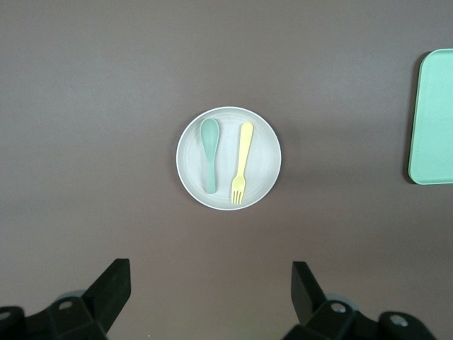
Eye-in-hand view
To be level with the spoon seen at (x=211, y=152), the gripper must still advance 36.9 centimetres.
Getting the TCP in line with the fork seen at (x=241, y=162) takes 3.5 centimetres to the right and 5.0 centimetres up.
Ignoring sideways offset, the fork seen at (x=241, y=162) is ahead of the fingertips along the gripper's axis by 38.1 centimetres.
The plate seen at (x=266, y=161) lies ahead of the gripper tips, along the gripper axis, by 38.9 centimetres.
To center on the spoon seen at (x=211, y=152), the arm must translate left.
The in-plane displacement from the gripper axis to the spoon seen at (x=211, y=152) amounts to 2.4 centimetres to the left and 6.9 centimetres up.
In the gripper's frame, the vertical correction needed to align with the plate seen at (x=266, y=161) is 5.2 centimetres up.
